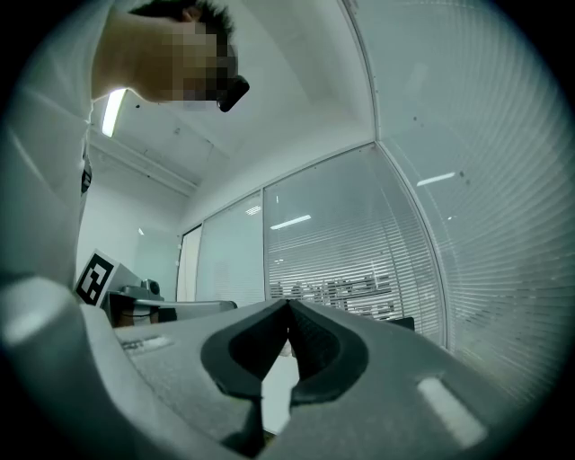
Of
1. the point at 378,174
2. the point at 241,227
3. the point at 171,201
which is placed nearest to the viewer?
the point at 378,174

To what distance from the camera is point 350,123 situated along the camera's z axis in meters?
1.14

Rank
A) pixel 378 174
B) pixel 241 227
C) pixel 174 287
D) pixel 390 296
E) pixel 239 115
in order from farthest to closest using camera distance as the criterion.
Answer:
pixel 174 287 > pixel 239 115 > pixel 241 227 > pixel 378 174 > pixel 390 296

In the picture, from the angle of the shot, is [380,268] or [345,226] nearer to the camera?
[380,268]

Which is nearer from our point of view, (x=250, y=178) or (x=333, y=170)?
(x=333, y=170)

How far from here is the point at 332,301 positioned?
78.4 cm

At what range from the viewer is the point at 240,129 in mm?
1929

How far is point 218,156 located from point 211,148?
211 mm

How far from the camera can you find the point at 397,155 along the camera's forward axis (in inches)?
27.53

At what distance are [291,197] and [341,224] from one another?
0.53 meters

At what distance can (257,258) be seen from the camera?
1.19 metres

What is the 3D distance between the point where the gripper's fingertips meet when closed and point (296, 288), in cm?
90.8

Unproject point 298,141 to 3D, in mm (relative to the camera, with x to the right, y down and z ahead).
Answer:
(129, -1031, 1419)

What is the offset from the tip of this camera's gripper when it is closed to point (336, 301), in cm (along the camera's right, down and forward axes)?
(31.6, 40.3, 66.7)

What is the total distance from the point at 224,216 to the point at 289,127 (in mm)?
1519

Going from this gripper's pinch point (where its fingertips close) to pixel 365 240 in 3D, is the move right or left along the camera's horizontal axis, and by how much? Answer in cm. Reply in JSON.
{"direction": "right", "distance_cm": 50.8}

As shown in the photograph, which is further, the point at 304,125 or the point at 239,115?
the point at 239,115

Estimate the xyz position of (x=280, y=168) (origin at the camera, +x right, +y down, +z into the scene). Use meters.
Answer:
(-0.076, -0.668, 1.404)

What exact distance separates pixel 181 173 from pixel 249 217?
2372 millimetres

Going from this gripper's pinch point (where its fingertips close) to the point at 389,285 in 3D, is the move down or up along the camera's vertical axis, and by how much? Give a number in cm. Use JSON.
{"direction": "down", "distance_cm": 27.3}

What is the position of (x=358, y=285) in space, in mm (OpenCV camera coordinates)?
(437, 342, 741)

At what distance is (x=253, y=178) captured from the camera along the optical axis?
159.4cm

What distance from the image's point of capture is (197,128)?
1.69 m

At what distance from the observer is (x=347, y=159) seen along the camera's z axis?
3.444ft

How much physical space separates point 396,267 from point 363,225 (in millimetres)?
339

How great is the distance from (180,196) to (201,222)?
1.48 m

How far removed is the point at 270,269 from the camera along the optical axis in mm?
1087
